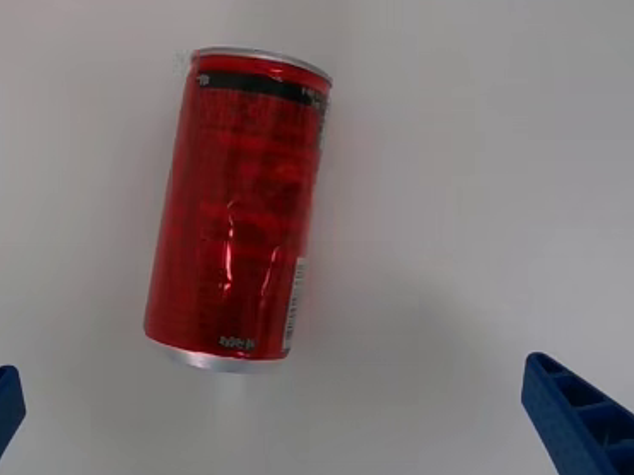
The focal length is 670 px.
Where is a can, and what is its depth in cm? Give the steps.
Position in the image: (240, 211)
Edges: (211, 366), (263, 55)
Size in pixels = √((263 − 211)² + (366 − 55)²) = 315 px
Actual size ≈ 10.4 cm
Depth = focal length × actual size / size in pixels = 670 × 10.4 / 315 = 22.1 cm
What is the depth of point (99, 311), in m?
0.279
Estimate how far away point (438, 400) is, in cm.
23.3
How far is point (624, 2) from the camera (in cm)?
22.9
